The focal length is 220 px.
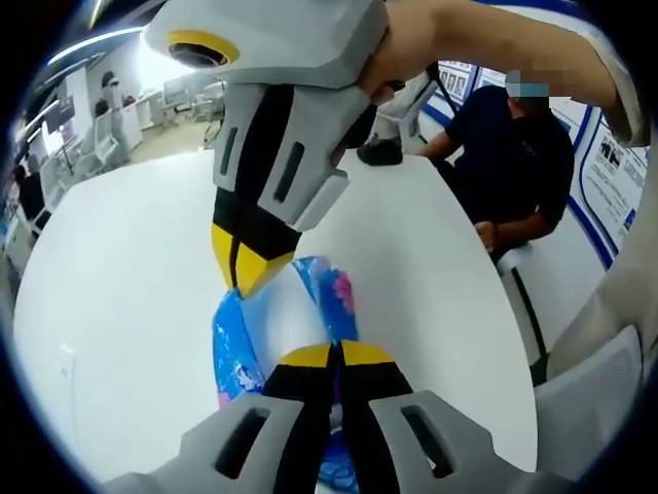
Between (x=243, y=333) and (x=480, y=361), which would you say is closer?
(x=243, y=333)

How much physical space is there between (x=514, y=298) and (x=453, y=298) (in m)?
1.602

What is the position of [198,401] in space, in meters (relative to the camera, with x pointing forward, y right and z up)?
(0.114, -0.112, -0.127)

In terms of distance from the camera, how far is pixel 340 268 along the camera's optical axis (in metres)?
0.217

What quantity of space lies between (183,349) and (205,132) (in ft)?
10.146

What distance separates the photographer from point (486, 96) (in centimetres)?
43.9

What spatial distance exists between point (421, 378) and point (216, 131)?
2868 millimetres

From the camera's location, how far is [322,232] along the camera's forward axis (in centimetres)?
24.6

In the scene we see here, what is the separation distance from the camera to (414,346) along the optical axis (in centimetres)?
17.0

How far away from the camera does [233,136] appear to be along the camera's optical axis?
0.312 ft

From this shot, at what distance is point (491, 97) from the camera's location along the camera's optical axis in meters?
0.423

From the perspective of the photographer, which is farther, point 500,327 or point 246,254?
point 500,327

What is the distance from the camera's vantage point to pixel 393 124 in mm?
1169

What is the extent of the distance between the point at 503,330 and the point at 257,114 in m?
0.296

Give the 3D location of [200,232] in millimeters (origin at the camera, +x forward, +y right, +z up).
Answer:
(226, -165, 16)

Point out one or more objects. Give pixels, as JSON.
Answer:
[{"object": "seated person", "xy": [514, 154]}, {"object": "soft blue packet", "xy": [268, 327]}, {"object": "white table", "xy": [113, 268]}]

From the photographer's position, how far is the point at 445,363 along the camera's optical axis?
159mm
